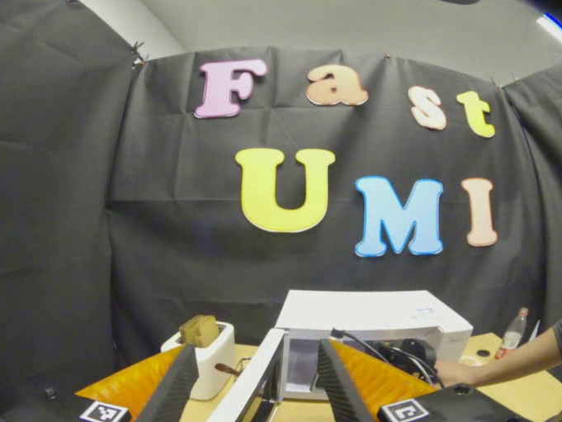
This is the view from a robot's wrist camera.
Q1. What is the depth value of the spot at column 123, row 268?
A1. 0.816 metres

Q2. Looking at this photo, what's the depth of the spot at column 49, row 271?
A2. 0.542 metres

Q3. What distance is there between the white box-shaped microwave oven at column 373, row 319 and the white toaster at column 208, row 356?
A3. 0.379 metres

Q4. Depth check: is the spot at column 168, row 323 in front of the white toaster at column 208, row 356 from the camera's point of view?
A4. nope

Q5. what is distance between the spot at column 41, row 144 and the spot at column 271, row 68
A5. 0.949 metres

Q6. What's nearer the camera in this picture, the spot at column 271, row 68 or the spot at column 41, row 144?
A6. the spot at column 41, row 144

Q7. I need to know: is the white box-shaped microwave oven at column 373, row 319 over 1.1 metres from the camera?
A7. nope

Q8. Please tell me the depth of the spot at column 314, row 87 as seen from the camera.
A8. 0.987 metres

